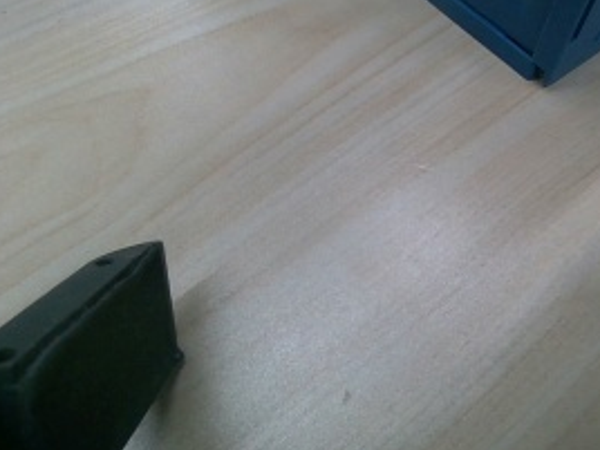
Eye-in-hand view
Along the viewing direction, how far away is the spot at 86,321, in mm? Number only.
67
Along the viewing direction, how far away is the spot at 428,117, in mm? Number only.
125
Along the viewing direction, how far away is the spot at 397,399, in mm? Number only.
95
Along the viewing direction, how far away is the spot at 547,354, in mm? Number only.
95
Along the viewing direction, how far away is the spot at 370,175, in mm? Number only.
119
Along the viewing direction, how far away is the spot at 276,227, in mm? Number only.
115
